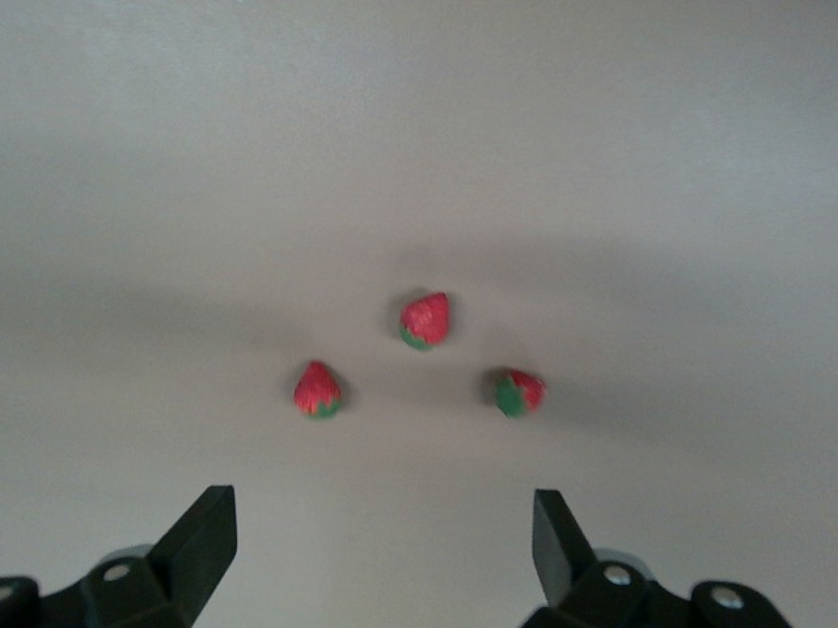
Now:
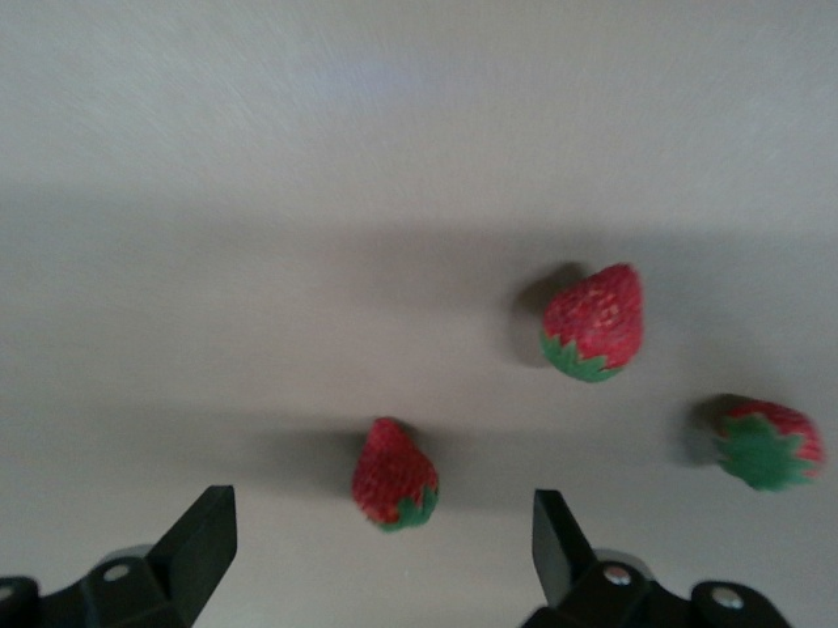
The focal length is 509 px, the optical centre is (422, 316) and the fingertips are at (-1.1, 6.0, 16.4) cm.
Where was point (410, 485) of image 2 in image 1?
[324, 396]
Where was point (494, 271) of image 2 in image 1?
[379, 287]
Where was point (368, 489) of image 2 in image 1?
[302, 396]
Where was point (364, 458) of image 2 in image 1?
[303, 380]
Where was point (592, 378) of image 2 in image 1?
[424, 350]
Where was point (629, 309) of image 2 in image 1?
[441, 316]
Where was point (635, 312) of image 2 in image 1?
[444, 318]
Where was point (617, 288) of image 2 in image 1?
[435, 305]
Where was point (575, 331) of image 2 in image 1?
[415, 325]
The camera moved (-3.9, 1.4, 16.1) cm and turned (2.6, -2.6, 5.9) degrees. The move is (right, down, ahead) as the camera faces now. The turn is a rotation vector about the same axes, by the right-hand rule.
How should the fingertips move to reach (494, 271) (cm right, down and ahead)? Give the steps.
Same point in image 1: (379, 287)
Lens distortion: small
Corrected for the turn = (379, 287) rotated by (-2.6, 2.6, -5.9) degrees = (401, 314)
Disparity in x = 401 - 494 = -93 px
Pixels from centre = 401 - 422 = -21 px
Depth = (focal length · move right - pixels from centre · move ahead) / disparity = (509 · (-3.9) - (-21) · 16.1) / (-93) = (-1985.1 - (-338.1)) / (-93) = -1647 / (-93) = 17.7 cm
Right of the camera = (x - centre x) · depth / focal length = (494 - 422) · 17.7 / 509 = 2.5 cm
Down from the camera = (y - centre y) · depth / focal length = (271 - 316) · 17.7 / 509 = -1.6 cm
Offset = (right, down, depth) - fingertips = (2.5, -1.6, 17.7) - (-1.1, 6.0, 16.4) = (3.6, -7.6, 1.3) cm
Between the fingers? no
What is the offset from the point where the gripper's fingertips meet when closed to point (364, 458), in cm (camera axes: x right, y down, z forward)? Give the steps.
Same point in image 1: (303, 380)
Lens distortion: small
Corrected for the turn = (303, 380) rotated by (-2.6, 2.6, -5.9) degrees = (335, 414)
Disparity in y = 414 - 458 = -44 px
Pixels from centre = 414 - 316 = 98 px
Depth = (focal length · move down - pixels from centre · move ahead) / disparity = (509 · 1.4 - 98 · 16.1) / (-44) = (712.6 - 1577.8) / (-44) = -865.2 / (-44) = 19.7 cm
Right of the camera = (x - centre x) · depth / focal length = (364 - 422) · 19.7 / 509 = -2.2 cm
Down from the camera = (y - centre y) · depth / focal length = (458 - 316) · 19.7 / 509 = 5.5 cm
Offset = (right, down, depth) - fingertips = (-2.2, 5.5, 19.7) - (-1.1, 6.0, 16.4) = (-1.1, -0.5, 3.3) cm
Between the fingers? no
